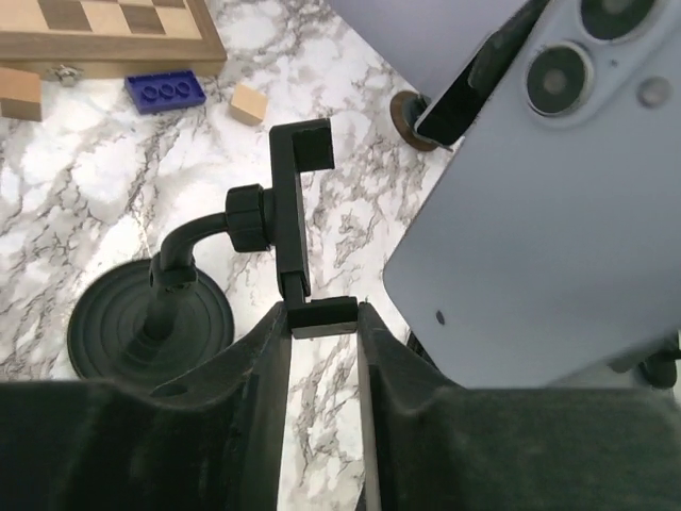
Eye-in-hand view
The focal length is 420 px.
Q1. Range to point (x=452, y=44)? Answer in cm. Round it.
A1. 59 centimetres

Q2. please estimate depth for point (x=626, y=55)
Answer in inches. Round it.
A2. 3 inches

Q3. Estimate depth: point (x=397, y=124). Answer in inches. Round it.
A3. 22 inches

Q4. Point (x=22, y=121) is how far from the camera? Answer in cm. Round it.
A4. 32 centimetres

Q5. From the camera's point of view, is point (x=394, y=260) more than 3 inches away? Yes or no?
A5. yes

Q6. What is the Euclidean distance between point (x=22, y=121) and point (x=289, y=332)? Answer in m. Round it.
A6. 0.32 metres

